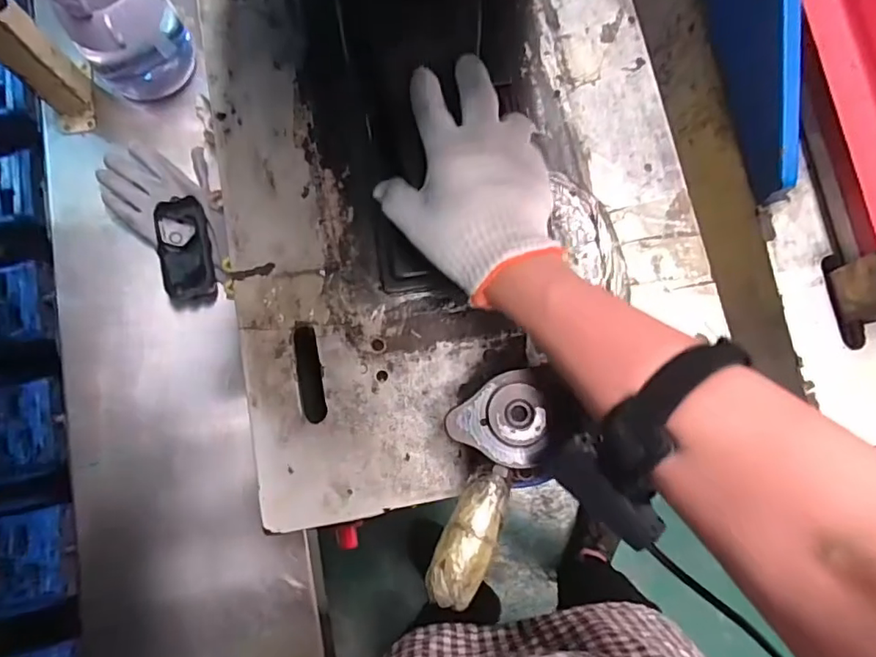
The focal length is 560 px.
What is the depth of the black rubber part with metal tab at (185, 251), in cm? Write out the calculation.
Edge pixels: (176, 198), (193, 305)
Real span ≈ 11.8 cm
Span in pixels = sqrt((193 - 176)^2 + (305 - 198)^2) = 108 px
Distance from the camera = focal length * real span / span in pixels = 560 * 11.8 / 108 = 61.2 cm
